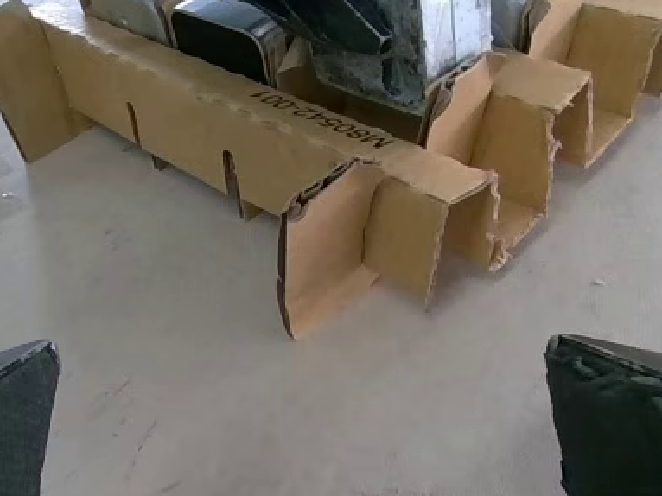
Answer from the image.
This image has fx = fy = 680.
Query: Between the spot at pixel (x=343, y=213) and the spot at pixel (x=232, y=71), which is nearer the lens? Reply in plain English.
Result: The nearer to the camera, of the spot at pixel (x=232, y=71) and the spot at pixel (x=343, y=213), is the spot at pixel (x=343, y=213).
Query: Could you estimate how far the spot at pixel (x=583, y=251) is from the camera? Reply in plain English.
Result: From where the picture was taken, the spot at pixel (x=583, y=251) is about 191 mm away.
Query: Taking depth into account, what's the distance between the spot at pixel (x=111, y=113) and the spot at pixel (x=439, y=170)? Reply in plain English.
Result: The distance separating the spot at pixel (x=111, y=113) and the spot at pixel (x=439, y=170) is roughly 125 mm.
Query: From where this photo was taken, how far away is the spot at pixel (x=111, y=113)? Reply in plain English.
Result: The spot at pixel (x=111, y=113) lies at roughly 231 mm from the camera.
